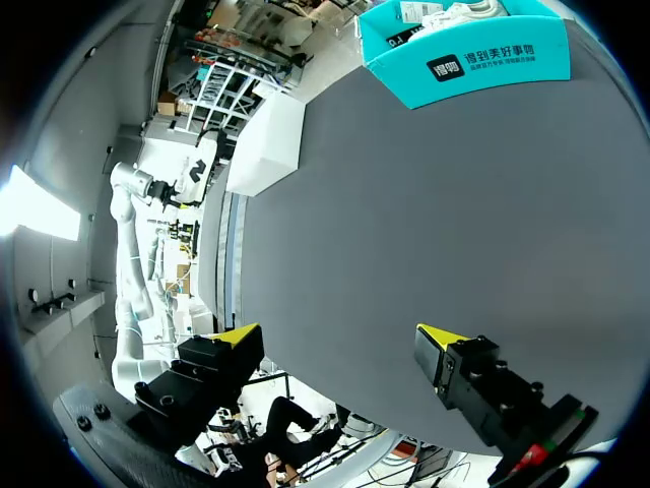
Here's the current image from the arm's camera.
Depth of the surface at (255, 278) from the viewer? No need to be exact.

Around 33 in

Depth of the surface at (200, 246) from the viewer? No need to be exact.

Around 86 in

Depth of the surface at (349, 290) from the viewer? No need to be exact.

Around 18 in

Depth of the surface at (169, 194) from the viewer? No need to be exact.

Around 23 in

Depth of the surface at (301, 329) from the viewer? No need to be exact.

Around 23 in

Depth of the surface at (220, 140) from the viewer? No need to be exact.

Around 112 in

